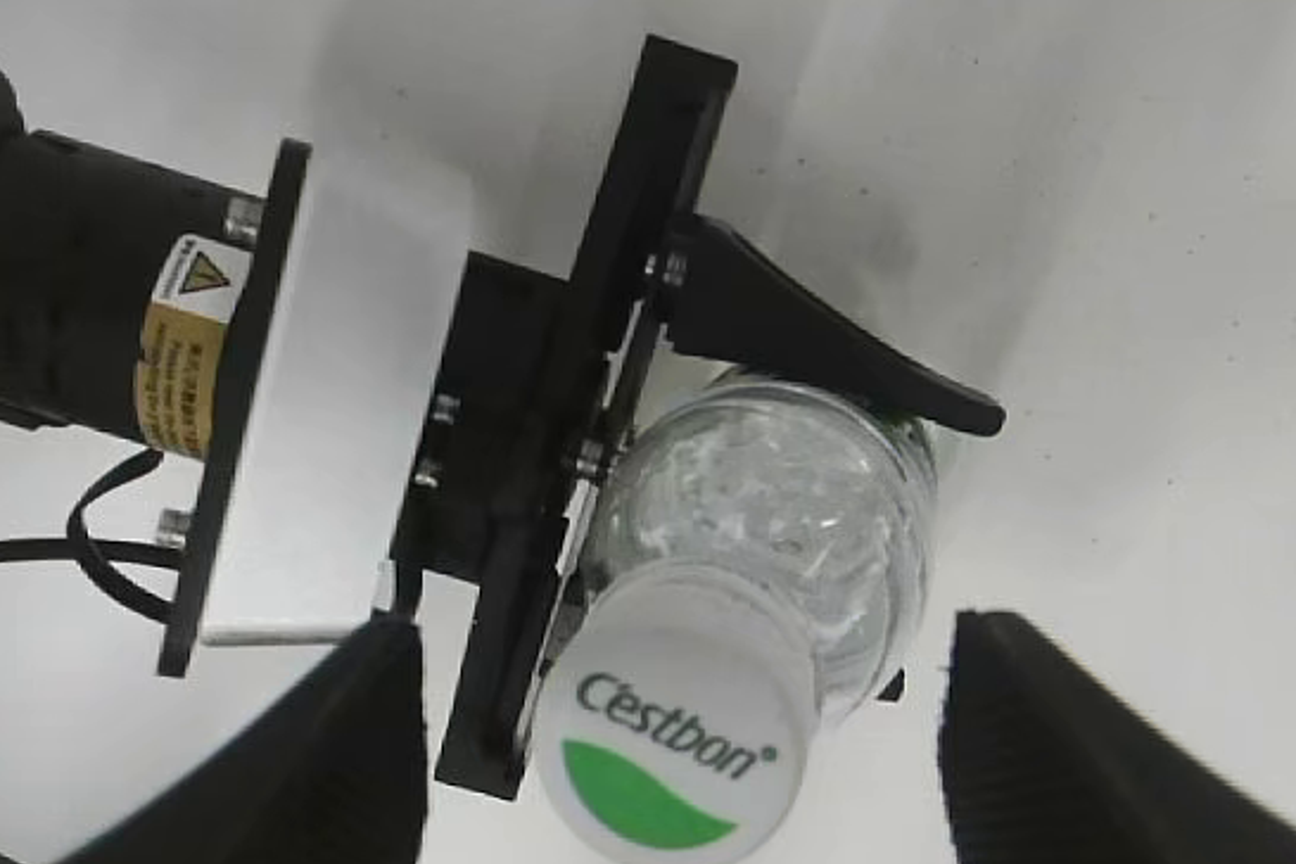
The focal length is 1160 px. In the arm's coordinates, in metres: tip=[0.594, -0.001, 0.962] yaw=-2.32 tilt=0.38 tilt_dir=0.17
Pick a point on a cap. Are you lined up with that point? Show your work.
Cap: pixel (672, 748)
Spot straight below the gripper: (692, 695)
Gap right in the picture ≈ -0.002 m
Gap up in the picture ≈ -0.006 m
Picture right, in the arm's axes = (cos(yaw), sin(yaw)) = (cos(-2.32), sin(-2.32)) = (-0.681, -0.732)
Picture up, in the arm's axes = (-sin(yaw), cos(yaw)) = (0.732, -0.681)
Move = gap right · picture right + gap up · picture up = -0.002 · (-0.681, -0.732) + (-0.006) · (0.732, -0.681) = (-0.003, 0.006) m
New position = tip + move = (0.594, -0.001) + (-0.003, 0.006) = (0.591, 0.005) m
Length of the move = √((-0.003)² + 0.006²) = 0.007 m
Lined up (within 0.02 m)? 0.007 < 0.02, so yes
